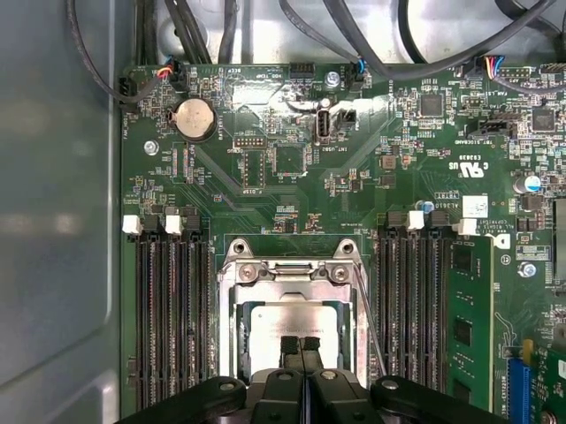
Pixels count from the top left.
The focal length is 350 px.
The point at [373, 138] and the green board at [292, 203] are 54 millimeters apart.
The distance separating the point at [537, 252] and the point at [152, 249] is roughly 199 millimeters.
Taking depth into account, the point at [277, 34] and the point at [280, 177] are 84 millimeters apart.
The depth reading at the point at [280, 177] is 182 millimeters.
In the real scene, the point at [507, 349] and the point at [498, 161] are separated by 98 millimeters, point to point.
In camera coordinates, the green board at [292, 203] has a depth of 182 millimeters.
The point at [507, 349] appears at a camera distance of 179 millimeters.
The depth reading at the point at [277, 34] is 197 millimeters.
